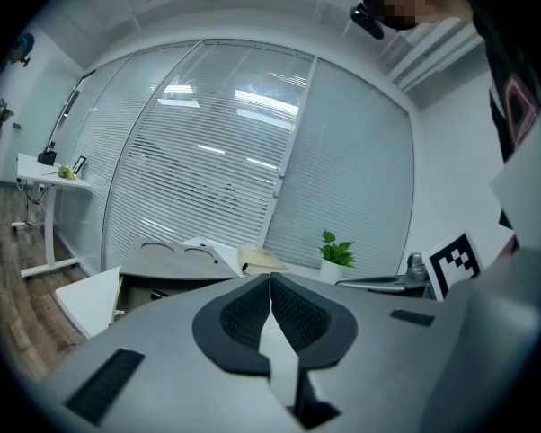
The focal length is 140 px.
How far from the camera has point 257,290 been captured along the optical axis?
9.1 centimetres

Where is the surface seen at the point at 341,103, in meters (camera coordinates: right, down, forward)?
(0.522, -0.818, 0.739)

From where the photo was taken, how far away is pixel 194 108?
63.6cm

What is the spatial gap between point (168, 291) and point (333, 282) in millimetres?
578

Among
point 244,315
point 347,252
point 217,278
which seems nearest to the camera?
point 244,315

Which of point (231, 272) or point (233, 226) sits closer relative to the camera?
point (231, 272)

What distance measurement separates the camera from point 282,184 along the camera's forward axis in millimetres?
699

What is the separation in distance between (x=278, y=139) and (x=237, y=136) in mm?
225

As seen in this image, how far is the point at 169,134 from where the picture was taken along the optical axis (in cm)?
62.5

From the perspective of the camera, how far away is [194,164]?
0.65 metres

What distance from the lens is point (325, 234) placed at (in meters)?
0.56

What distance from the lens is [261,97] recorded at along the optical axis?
676 mm

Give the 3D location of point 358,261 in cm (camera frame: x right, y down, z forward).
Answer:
(55.4, 29.2, 75.4)

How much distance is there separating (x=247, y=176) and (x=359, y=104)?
1.07m

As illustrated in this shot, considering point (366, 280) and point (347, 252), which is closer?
point (366, 280)

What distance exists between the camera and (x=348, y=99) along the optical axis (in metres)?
0.75

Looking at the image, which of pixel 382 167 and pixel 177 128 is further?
pixel 382 167

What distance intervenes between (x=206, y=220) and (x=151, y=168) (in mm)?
482

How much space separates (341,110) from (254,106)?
61.2 centimetres

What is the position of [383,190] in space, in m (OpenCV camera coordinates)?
(0.783, -0.172, 0.772)

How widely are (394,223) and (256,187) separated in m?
1.00

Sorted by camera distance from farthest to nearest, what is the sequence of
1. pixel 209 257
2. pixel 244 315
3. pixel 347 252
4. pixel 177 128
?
pixel 177 128
pixel 347 252
pixel 209 257
pixel 244 315

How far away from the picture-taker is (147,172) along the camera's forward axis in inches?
24.39
